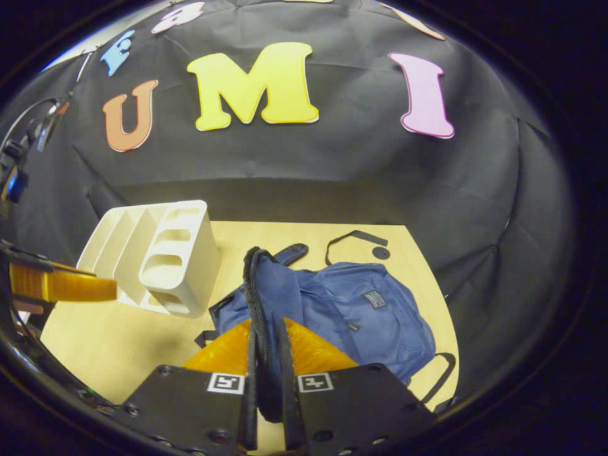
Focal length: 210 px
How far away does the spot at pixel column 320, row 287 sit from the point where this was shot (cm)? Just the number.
40.8
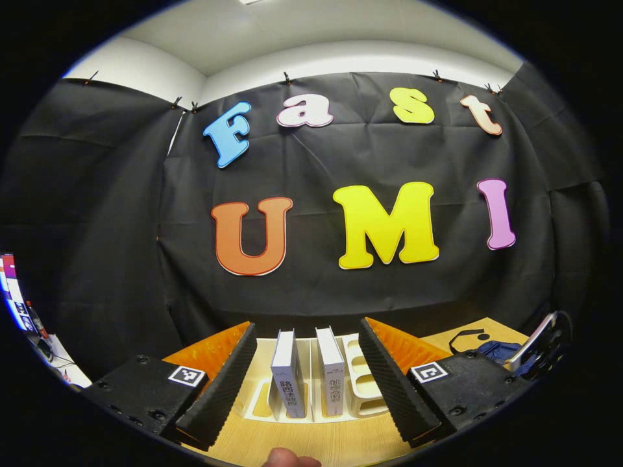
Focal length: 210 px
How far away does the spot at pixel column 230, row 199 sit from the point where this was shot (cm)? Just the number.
68.3
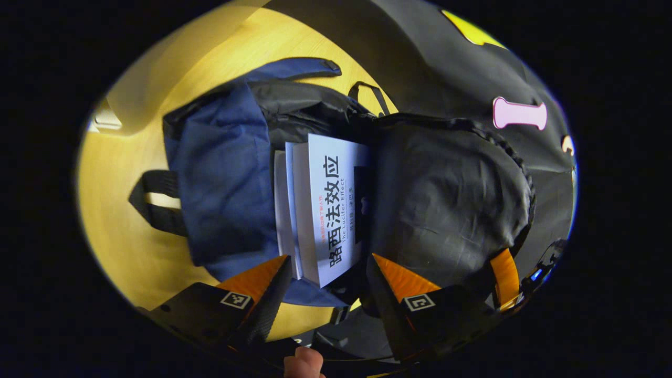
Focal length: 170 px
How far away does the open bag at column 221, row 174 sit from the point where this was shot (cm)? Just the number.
12.3
